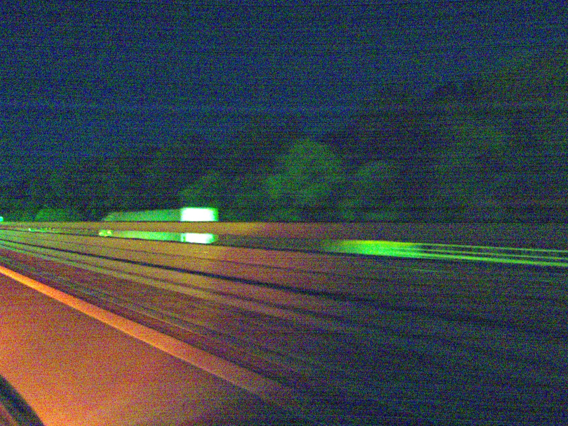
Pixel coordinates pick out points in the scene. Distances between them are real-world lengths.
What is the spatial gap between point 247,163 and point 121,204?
121 feet

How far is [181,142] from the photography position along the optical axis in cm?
7039

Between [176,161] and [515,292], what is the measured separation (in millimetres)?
67338

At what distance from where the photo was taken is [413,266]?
2.75 metres

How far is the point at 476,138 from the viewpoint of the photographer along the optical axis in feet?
91.7

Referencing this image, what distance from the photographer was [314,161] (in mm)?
36161

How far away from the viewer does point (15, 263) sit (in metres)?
12.2

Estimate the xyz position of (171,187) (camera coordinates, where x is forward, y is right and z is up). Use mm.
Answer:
(65982, -20865, 4561)

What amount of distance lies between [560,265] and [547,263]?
121 mm

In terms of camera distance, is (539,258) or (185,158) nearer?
(539,258)

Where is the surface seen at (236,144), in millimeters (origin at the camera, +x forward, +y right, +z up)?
(55346, -7441, 10378)

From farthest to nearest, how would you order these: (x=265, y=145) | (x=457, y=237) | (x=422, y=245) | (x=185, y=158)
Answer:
(x=185, y=158)
(x=265, y=145)
(x=422, y=245)
(x=457, y=237)

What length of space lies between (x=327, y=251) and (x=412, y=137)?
4235 cm

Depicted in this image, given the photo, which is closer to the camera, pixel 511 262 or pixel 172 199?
pixel 511 262

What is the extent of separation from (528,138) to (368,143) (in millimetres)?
16225

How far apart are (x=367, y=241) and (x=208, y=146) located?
73182mm

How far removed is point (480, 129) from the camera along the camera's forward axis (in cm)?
2549

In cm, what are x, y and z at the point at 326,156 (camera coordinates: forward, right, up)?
(3784, 457, 589)

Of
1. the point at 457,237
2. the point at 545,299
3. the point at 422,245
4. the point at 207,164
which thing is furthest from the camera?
the point at 207,164

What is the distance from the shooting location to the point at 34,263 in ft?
36.8

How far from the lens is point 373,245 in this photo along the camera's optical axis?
3.14 metres

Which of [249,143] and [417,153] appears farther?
[249,143]

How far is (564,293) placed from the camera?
84.6 inches
